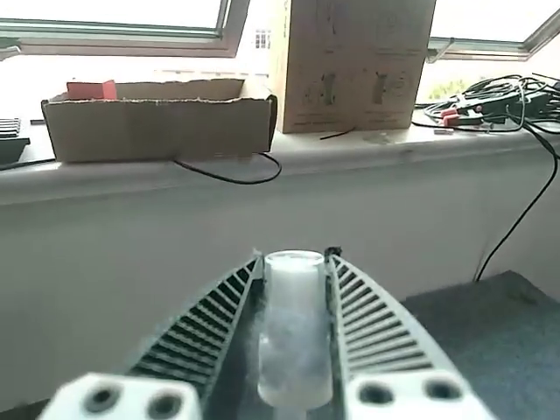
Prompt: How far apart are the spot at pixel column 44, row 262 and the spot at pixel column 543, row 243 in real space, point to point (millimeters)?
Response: 778

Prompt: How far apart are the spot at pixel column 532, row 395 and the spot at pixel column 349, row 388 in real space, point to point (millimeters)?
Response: 501

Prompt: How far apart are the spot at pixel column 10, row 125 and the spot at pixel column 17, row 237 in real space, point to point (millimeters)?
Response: 102

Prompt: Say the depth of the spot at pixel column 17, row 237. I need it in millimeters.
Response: 354

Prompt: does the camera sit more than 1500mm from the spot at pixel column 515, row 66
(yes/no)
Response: No

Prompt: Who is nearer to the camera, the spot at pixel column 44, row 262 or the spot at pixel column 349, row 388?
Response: spot at pixel column 349, row 388

